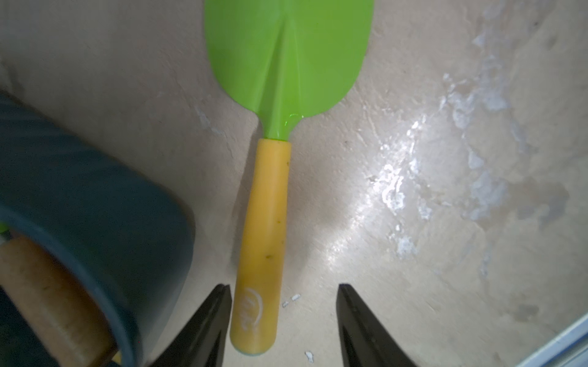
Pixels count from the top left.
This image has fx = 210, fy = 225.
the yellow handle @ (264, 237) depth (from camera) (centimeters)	9.5
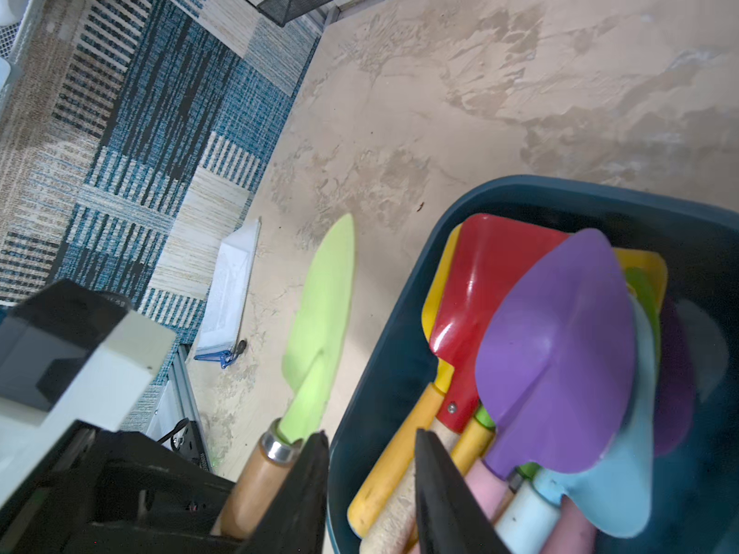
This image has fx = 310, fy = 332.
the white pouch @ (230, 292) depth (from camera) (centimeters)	58.9
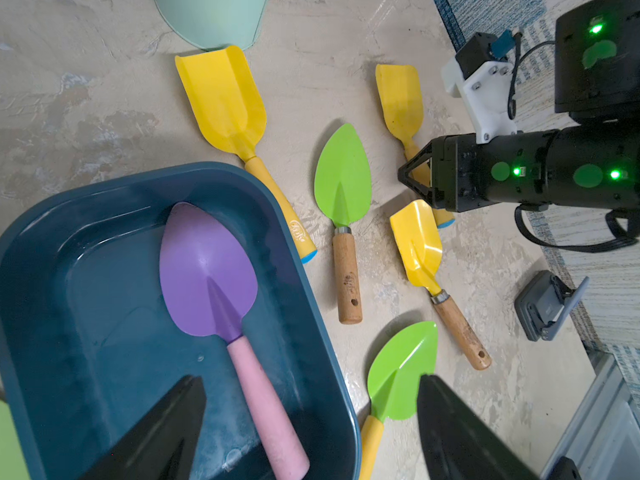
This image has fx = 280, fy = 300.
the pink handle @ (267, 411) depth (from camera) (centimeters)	21.1
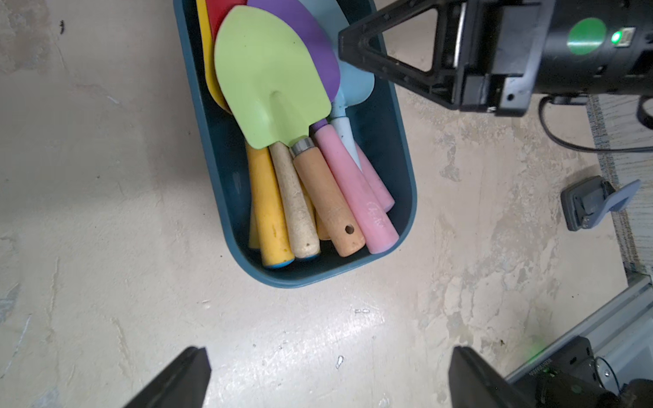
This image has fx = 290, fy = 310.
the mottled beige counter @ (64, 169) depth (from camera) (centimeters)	21.9
